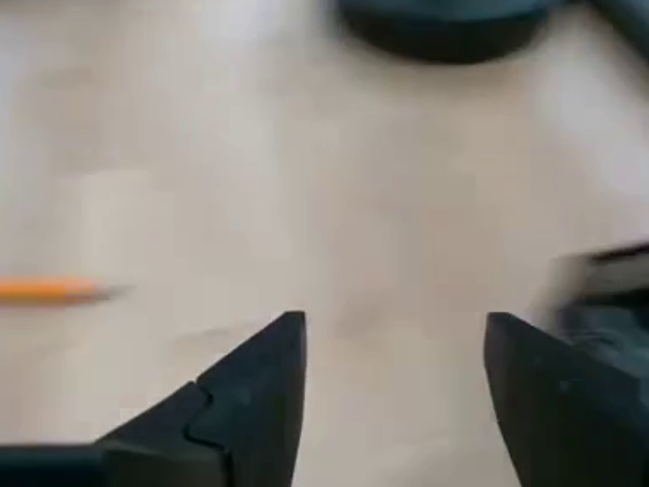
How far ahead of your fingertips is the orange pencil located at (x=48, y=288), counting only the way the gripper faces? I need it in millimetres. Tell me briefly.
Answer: About 97mm, forward only.
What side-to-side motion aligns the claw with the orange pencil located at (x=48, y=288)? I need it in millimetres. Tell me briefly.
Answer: About 124mm left, I think.
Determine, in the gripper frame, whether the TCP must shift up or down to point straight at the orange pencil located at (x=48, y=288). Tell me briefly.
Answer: It's down in the gripper's frame.
